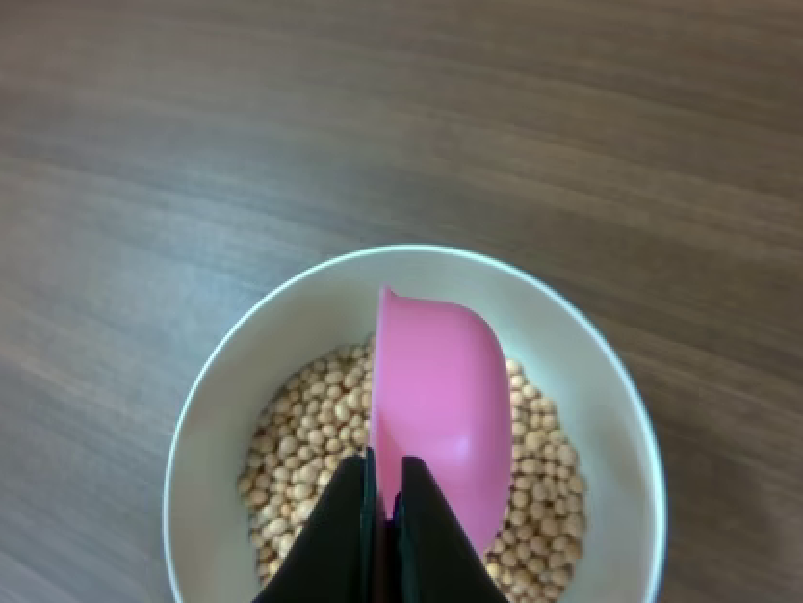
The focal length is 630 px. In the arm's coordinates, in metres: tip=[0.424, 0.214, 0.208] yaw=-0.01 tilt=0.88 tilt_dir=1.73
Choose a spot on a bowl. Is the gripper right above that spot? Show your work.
Bowl: pixel (310, 316)
Where the gripper would land: (480, 526)
Offset right in the image ≈ -0.061 m
Offset up in the image ≈ 0.077 m
Image right, in the arm's axes = (cos(yaw), sin(yaw)) = (cos(-0.01), sin(-0.01)) = (1.000, -0.010)
Image up, in the arm's axes = (-sin(yaw), cos(yaw)) = (0.010, 1.000)
Move = offset right * image right + offset up * image up = -0.061 * (1.000, -0.010) + 0.077 * (0.010, 1.000) = (-0.060, 0.078) m
Target = tip + move = (0.424, 0.214) + (-0.060, 0.078) = (0.364, 0.292) m
Length of the move = sqrt((-0.060)^2 + 0.078^2) = 0.098 m
Lined up (within 0.02 m)? 0.098 >= 0.02, so no
